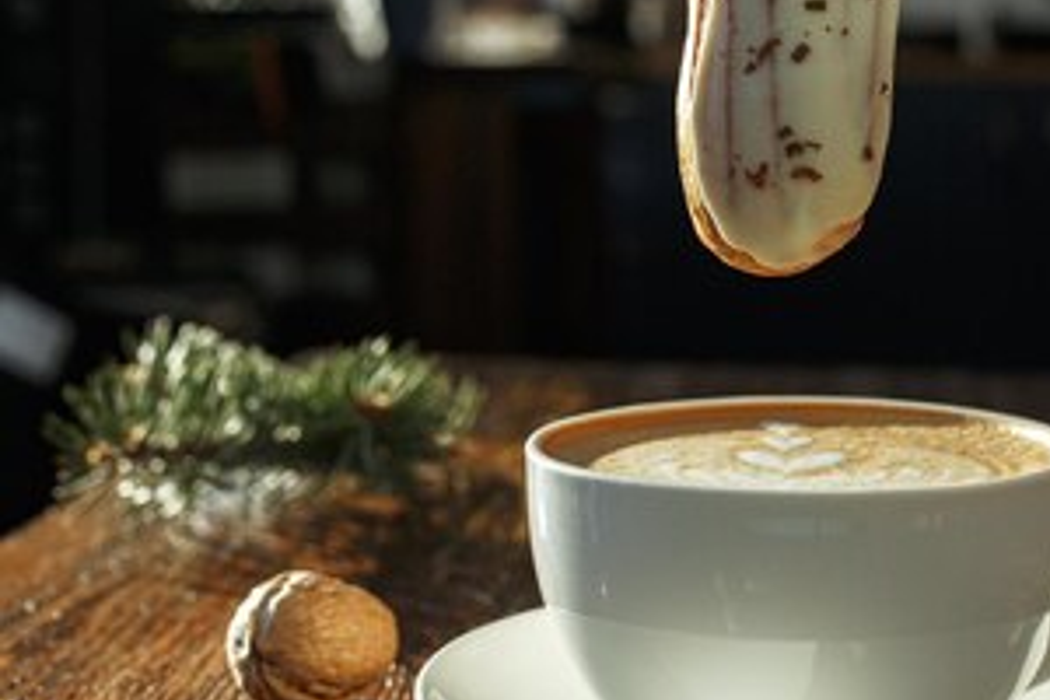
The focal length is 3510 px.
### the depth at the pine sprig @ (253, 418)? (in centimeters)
Approx. 96.4 centimeters

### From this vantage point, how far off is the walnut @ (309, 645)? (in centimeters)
Approx. 72.9 centimeters

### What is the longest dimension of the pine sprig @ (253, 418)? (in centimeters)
Approx. 11.9 centimeters

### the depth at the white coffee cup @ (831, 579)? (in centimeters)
Approx. 63.5 centimeters

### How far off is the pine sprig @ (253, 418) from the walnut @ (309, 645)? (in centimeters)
Approx. 24.1 centimeters

